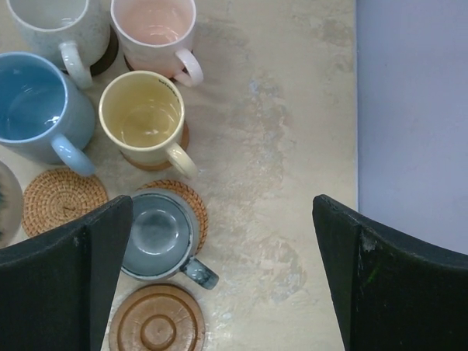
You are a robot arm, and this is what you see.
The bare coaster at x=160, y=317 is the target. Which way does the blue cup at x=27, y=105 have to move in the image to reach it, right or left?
right
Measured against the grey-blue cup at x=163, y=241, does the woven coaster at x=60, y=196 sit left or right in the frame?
left
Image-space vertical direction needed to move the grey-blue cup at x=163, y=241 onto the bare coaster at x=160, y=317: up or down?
down
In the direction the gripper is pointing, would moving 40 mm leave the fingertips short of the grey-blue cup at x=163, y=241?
Yep
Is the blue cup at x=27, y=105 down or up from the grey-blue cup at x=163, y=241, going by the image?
up
